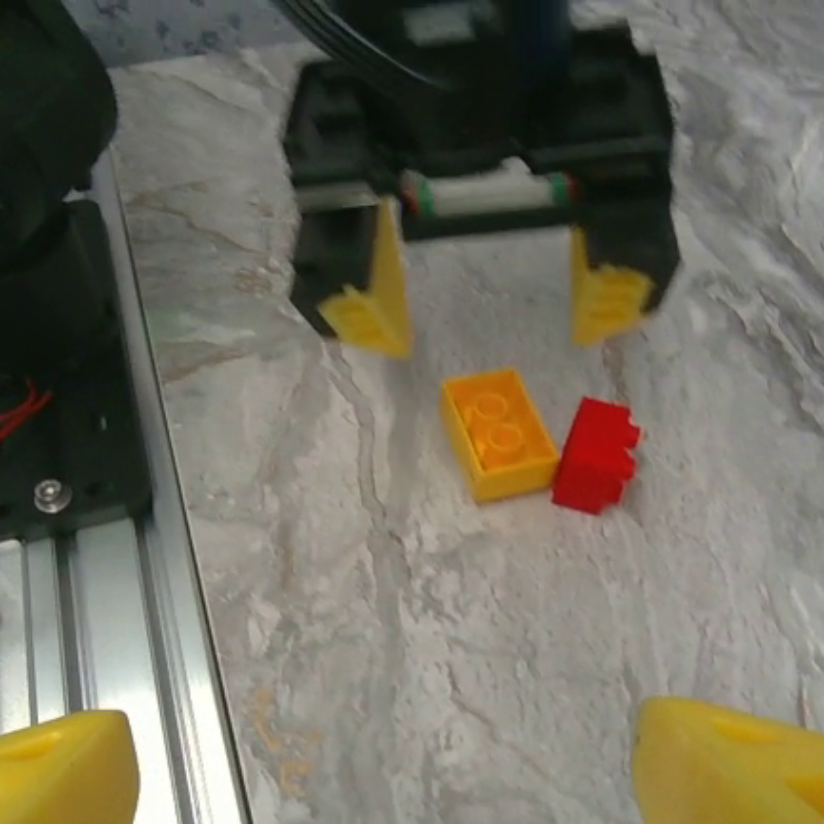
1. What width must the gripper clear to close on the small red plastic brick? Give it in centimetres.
Approximately 2.6cm.
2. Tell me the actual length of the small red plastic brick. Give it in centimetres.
Approximately 4.2cm.
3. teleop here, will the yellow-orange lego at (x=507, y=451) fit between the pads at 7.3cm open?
Yes.
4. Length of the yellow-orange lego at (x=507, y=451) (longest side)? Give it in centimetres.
Approximately 5.2cm.
